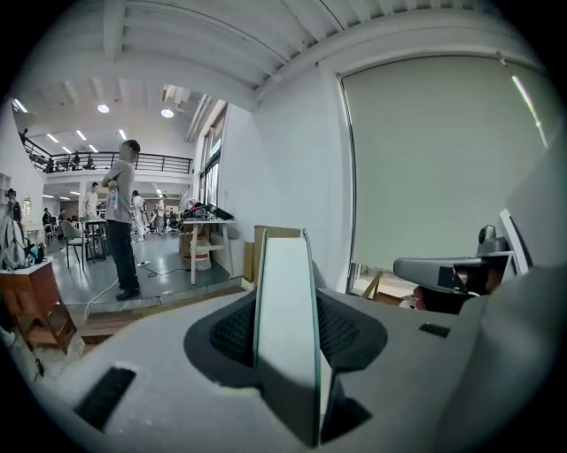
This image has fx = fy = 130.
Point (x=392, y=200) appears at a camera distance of 77 cm.
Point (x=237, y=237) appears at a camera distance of 190 cm.
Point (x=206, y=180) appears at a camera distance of 427 cm.
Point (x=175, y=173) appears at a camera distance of 493 cm.
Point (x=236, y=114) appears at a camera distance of 202 cm.
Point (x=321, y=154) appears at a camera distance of 92 cm.
